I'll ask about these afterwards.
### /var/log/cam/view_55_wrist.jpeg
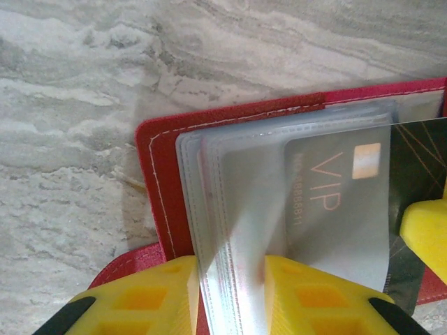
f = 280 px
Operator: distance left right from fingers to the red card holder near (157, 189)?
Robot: Left: 2.2cm.
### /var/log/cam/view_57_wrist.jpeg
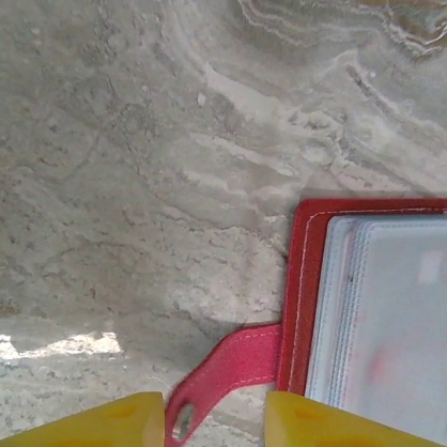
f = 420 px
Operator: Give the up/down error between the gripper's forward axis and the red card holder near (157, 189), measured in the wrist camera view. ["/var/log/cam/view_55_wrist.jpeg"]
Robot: Up: 3.1cm.
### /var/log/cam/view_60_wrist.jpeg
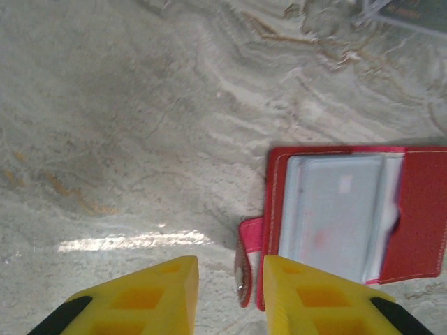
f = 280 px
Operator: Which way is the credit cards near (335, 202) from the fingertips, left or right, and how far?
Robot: Right: 6.3cm.
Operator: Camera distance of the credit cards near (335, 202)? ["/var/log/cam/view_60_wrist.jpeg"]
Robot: Roughly 16.3cm.
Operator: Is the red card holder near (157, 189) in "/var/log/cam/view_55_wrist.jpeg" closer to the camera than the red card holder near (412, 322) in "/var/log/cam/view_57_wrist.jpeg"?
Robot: Yes.
